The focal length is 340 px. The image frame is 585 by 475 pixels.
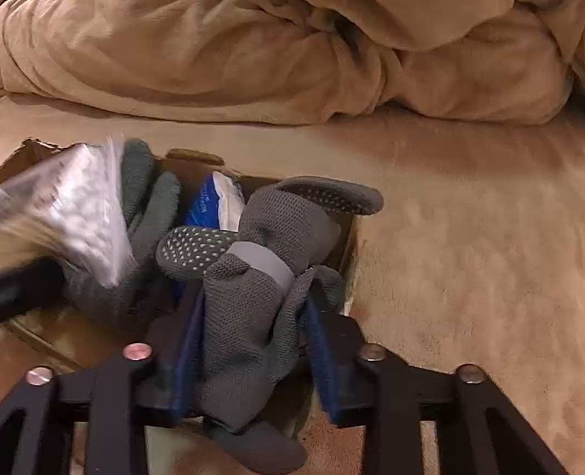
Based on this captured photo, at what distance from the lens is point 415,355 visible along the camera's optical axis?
177 mm

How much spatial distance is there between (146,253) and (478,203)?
248 millimetres

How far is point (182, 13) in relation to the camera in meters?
0.256

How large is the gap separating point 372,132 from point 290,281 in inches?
9.57

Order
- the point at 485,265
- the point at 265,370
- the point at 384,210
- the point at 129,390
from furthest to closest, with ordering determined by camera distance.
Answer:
1. the point at 384,210
2. the point at 485,265
3. the point at 265,370
4. the point at 129,390

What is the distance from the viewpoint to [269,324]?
105 millimetres

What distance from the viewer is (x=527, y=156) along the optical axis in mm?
294

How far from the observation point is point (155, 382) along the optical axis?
69mm

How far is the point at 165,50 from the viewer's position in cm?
27.7

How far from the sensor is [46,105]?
1.239ft

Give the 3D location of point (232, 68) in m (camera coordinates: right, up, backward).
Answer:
(-0.055, 0.164, -0.294)

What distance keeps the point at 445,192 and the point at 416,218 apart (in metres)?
0.045

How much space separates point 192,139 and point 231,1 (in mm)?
143

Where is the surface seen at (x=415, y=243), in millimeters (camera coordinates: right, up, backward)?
(87, -5, -226)

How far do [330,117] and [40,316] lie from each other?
31.2 cm

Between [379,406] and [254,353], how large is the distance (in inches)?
1.87

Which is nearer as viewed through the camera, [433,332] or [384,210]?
[433,332]

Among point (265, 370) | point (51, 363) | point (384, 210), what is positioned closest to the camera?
point (265, 370)

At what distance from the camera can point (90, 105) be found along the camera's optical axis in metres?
0.359

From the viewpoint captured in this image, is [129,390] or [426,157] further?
[426,157]

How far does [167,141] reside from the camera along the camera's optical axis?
305 millimetres

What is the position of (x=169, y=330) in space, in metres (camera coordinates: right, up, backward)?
(-0.033, -0.026, -0.085)

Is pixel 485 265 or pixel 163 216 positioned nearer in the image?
pixel 163 216
